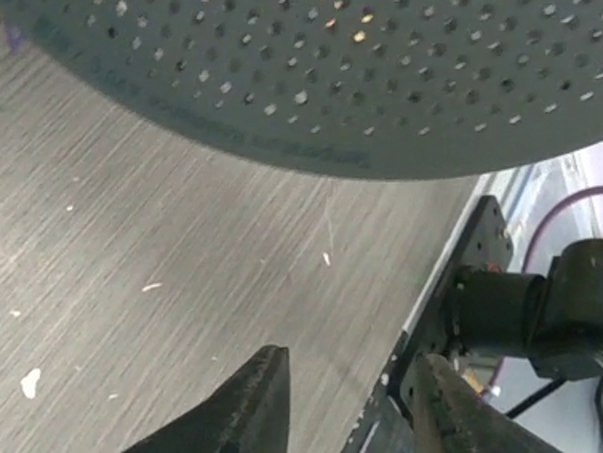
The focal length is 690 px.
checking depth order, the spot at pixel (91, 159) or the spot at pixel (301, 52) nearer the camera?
spot at pixel (301, 52)
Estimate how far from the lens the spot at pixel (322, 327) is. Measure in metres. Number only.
0.399
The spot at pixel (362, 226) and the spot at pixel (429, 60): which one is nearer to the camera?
spot at pixel (429, 60)
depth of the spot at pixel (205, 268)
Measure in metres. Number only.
0.332
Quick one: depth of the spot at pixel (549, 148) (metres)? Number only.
0.123
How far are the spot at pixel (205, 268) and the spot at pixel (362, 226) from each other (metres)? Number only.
0.131
